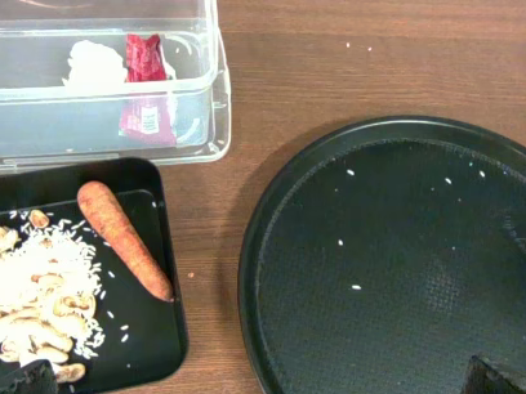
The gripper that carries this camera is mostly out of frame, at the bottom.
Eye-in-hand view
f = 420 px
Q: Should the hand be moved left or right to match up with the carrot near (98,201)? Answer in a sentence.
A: To bring the tool in line with the carrot, nudge it left.
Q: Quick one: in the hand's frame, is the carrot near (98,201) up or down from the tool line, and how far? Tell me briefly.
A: Shift 5.7 cm down.
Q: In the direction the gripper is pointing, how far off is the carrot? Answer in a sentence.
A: Moving straight along its axis, the tool tip reaches the level of the carrot after 25.2 cm.
